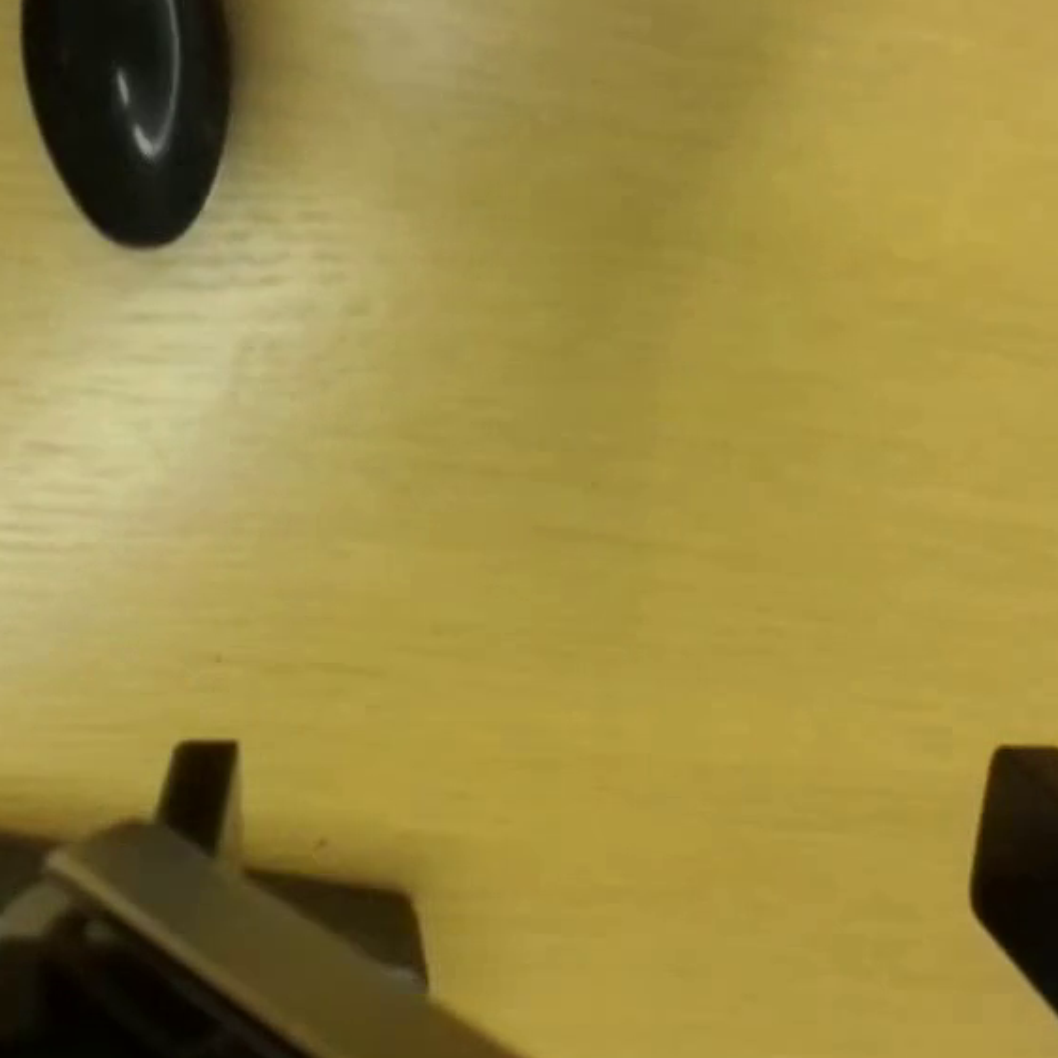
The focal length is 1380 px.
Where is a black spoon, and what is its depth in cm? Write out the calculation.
Pixel: (128, 57)
Edge pixels: (27, 79), (228, 79)
Size in pixels = 228 - 27 = 201 px
Actual size: about 3.4 cm
Distance = focal length * actual size / size in pixels = 1380 * 3.4 / 201 = 23.3 cm
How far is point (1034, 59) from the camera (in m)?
0.27
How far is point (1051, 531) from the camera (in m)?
0.32
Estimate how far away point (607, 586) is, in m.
0.31
